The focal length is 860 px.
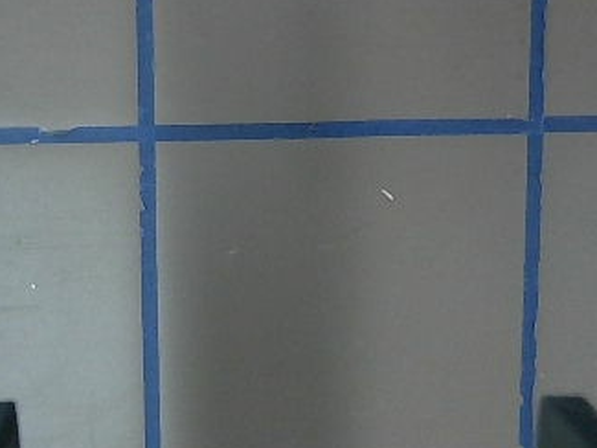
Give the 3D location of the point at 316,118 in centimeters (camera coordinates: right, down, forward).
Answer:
(1.1, -6.4, 52.5)

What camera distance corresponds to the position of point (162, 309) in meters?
0.526

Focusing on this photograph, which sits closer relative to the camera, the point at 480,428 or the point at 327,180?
the point at 327,180

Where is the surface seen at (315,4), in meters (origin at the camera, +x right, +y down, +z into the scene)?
(0.010, -0.132, 0.515)

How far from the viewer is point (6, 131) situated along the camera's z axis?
19.60 inches

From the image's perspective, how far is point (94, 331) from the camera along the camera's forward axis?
522mm

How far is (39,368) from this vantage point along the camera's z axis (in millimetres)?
519

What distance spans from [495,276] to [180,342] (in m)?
0.201

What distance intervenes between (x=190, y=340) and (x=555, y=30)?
29.4 centimetres

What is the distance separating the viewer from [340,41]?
1.708 ft

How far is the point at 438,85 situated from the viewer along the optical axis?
53.3 centimetres

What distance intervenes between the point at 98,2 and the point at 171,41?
4.9cm

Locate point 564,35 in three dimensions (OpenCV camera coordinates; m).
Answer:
(0.162, -0.115, 0.541)

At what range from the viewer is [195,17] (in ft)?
1.659

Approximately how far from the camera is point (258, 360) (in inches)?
21.23

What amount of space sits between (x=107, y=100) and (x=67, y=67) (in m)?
0.031

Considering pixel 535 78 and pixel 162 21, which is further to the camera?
pixel 535 78

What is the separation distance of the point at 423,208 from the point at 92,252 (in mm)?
205

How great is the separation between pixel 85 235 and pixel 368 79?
196 mm

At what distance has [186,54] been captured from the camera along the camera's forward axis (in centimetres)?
50.8
